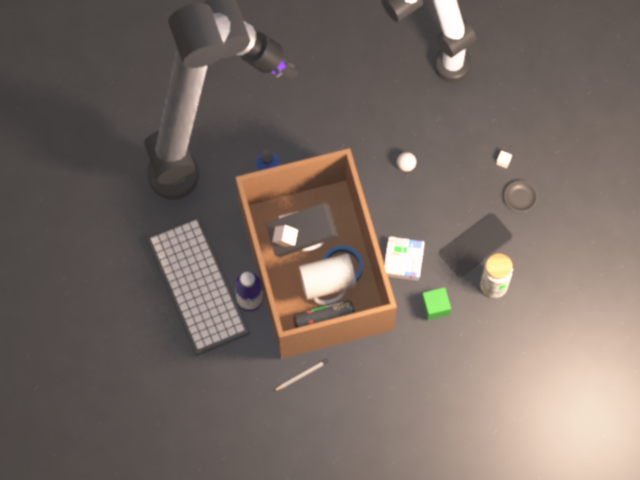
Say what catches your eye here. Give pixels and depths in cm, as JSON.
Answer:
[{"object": "box", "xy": [308, 227], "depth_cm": 435.0}, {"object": "jar", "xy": [496, 275], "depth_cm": 430.0}]

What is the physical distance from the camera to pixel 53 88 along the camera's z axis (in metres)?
4.601

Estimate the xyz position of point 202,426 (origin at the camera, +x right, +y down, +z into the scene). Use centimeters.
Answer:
(-25.8, 40.9, 433.5)

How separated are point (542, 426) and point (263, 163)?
850 millimetres

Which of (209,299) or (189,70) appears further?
(209,299)

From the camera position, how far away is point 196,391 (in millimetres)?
4361

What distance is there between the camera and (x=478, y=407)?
4.347 meters

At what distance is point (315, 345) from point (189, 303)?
0.986 ft

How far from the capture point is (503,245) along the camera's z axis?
4.466 meters

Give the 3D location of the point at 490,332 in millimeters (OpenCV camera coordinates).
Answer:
(380, 206, 4404)

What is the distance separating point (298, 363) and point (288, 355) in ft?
0.098

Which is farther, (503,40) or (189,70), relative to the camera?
(503,40)

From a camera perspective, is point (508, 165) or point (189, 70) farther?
point (508, 165)

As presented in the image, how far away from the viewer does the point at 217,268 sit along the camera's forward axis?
14.557 feet

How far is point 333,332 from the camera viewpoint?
4.298m

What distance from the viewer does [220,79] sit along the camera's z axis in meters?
4.608

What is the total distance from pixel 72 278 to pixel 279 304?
0.470m

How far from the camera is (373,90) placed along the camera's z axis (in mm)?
4597
